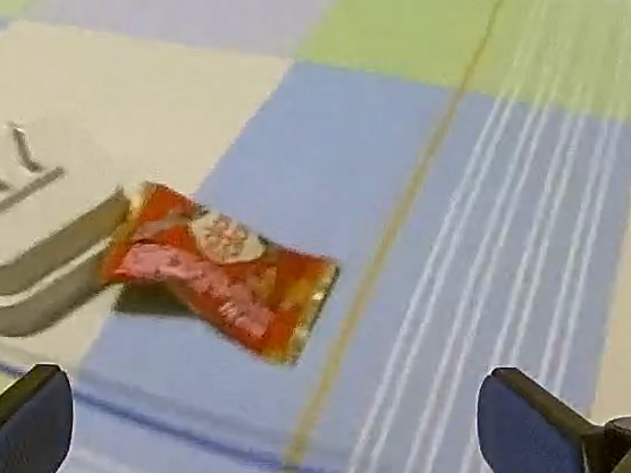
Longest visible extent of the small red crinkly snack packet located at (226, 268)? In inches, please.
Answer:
2.6in.
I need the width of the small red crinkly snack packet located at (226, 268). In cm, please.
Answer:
3.2cm.
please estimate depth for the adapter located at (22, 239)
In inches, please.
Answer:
9.8in.
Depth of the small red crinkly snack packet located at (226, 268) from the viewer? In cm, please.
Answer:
25.0cm.
